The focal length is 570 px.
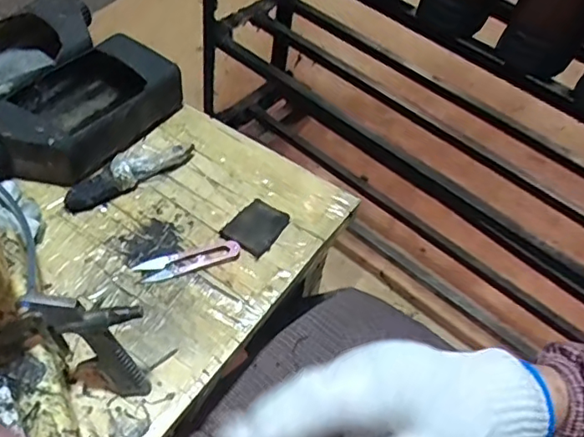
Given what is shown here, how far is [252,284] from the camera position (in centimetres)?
54.3

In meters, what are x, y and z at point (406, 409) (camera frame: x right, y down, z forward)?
(0.059, 0.099, 0.299)

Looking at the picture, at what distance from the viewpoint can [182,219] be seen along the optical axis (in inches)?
23.02

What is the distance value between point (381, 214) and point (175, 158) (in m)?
0.666

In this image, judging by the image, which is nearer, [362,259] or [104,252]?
[104,252]

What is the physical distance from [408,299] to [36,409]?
2.924ft

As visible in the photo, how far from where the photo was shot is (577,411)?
0.320 meters

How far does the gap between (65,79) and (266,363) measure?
0.403m

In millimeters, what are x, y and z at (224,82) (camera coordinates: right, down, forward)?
(-183, -368, 1521)

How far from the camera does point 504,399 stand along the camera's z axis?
308 millimetres

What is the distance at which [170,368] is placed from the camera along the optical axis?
481 mm

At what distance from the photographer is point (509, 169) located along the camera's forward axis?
956 mm

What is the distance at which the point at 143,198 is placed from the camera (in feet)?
1.959

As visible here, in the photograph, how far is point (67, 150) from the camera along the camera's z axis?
55.3cm

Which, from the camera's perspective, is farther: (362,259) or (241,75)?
(241,75)

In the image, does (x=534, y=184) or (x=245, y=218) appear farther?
(x=534, y=184)

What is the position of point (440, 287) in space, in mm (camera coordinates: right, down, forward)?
(267, 124, 1038)

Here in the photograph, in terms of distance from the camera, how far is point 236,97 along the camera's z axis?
5.081 feet

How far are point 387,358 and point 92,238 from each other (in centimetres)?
35.3

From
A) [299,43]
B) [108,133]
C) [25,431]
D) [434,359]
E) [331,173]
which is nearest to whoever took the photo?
[434,359]

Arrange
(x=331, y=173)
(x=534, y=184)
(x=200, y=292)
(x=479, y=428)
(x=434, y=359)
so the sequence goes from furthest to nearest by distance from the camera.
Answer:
(x=331, y=173) → (x=534, y=184) → (x=200, y=292) → (x=434, y=359) → (x=479, y=428)

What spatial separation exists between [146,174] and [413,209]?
79.6 centimetres

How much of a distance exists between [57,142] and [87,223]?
0.282ft
